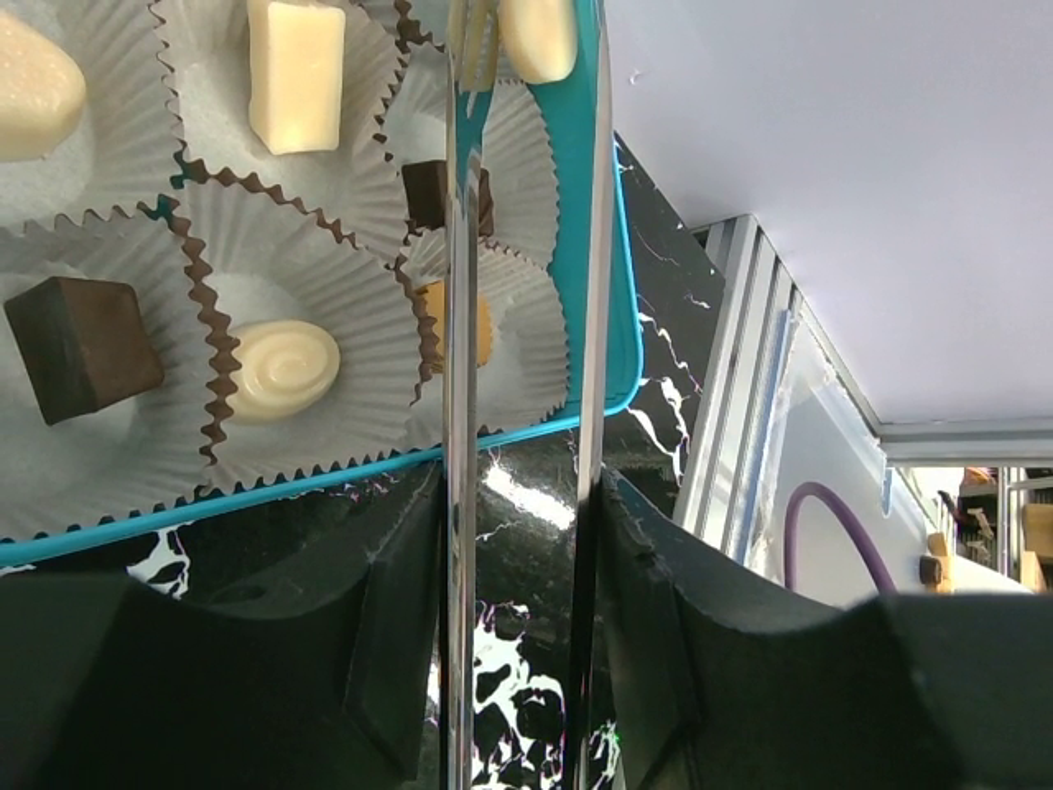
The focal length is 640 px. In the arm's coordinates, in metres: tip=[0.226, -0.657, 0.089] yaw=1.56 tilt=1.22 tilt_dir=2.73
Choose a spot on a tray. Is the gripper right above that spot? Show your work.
Tray: pixel (568, 102)
Spot straight below the gripper: (359, 490)
Error right in the image ≈ 0.041 m
Error up in the image ≈ 0.128 m
Image right, in the arm's axes = (cos(yaw), sin(yaw)) = (cos(1.56), sin(1.56)) = (0.011, 1.000)
Image up, in the arm's axes = (-sin(yaw), cos(yaw)) = (-1.000, 0.011)
Move = error right × image right + error up × image up = 0.041 × (0.011, 1.000) + 0.128 × (-1.000, 0.011) = (-0.128, 0.042) m
Goal = tip + move = (0.226, -0.657) + (-0.128, 0.042) = (0.098, -0.615) m
Length of the move = √((-0.128)² + 0.042²) = 0.135 m
Lined up (within 0.02 m)? 0.135 ≥ 0.02, so no
